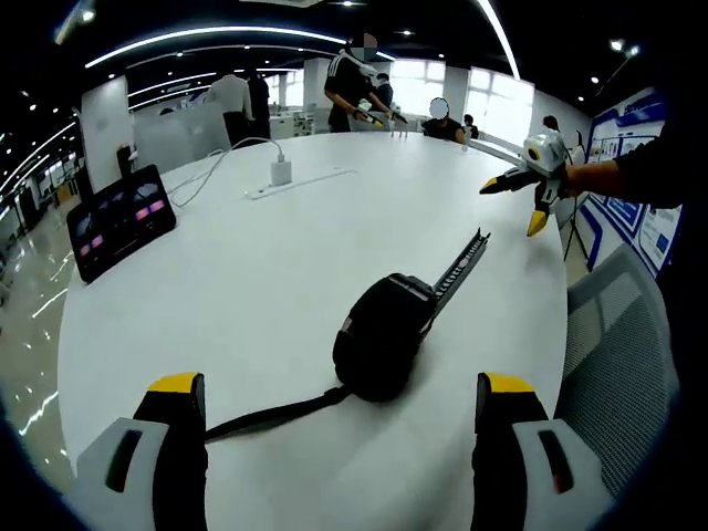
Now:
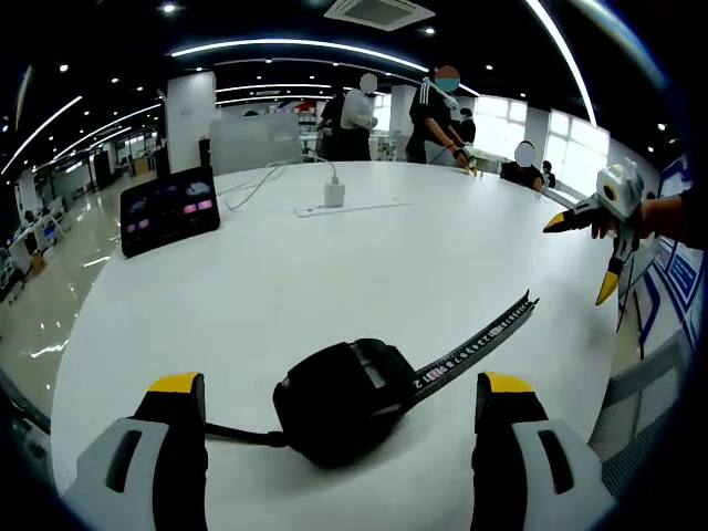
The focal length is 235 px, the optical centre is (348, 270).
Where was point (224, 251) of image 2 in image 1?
[191, 247]
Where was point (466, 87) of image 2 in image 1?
[382, 54]
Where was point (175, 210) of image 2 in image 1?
[127, 219]
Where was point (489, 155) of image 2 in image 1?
[407, 115]
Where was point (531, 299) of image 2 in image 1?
[483, 234]
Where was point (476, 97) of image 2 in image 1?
[391, 62]
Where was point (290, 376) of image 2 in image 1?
[351, 319]
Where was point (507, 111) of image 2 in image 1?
[424, 71]
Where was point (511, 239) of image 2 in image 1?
[449, 189]
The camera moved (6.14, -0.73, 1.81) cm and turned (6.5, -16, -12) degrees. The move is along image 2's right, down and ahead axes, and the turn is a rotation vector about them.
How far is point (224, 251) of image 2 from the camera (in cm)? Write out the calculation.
Same point in image 1: (191, 247)
Lens distortion: too large to triangulate
Estimated depth ≈ 34.6 cm
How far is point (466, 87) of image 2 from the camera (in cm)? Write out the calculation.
Same point in image 1: (382, 54)
Lens distortion: too large to triangulate
Estimated depth ≈ 385.5 cm
